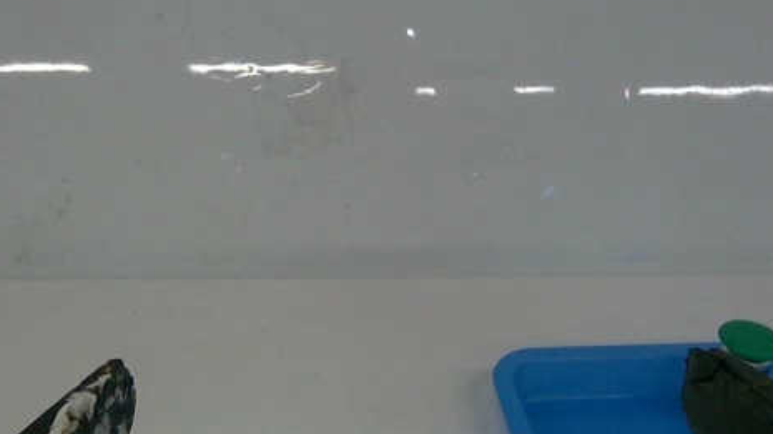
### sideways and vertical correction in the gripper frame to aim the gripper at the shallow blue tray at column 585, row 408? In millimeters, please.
Move 151 mm right and 271 mm down.

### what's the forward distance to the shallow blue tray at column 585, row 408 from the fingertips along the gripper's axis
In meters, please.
Roughly 0.257 m.

